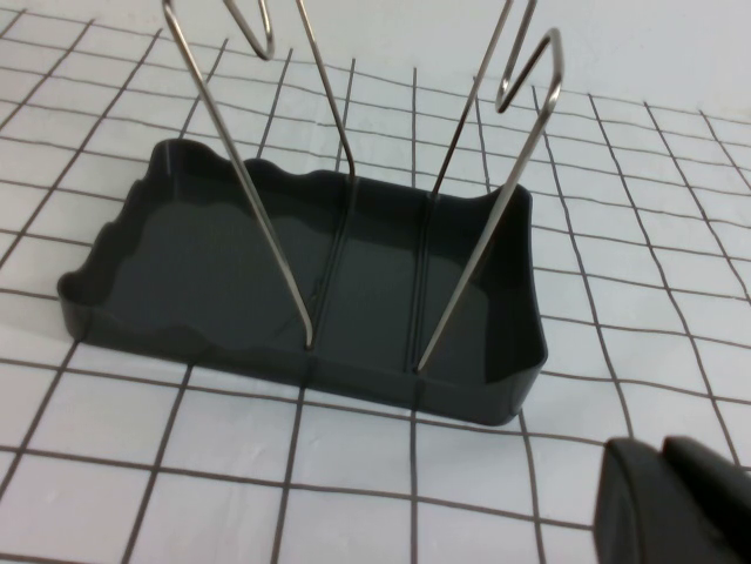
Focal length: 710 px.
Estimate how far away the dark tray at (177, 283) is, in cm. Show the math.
True size ≈ 21.9 cm
Edges: (92, 248), (537, 310)
Size in the image = √((537 − 92)² + (310 − 248)²) = 449 px
Distance = focal length × true size / size in the image = 710 × 21.9 / 449 = 34.6 cm
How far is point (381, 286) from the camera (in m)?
0.38
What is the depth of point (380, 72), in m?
0.57
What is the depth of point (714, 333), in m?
0.40
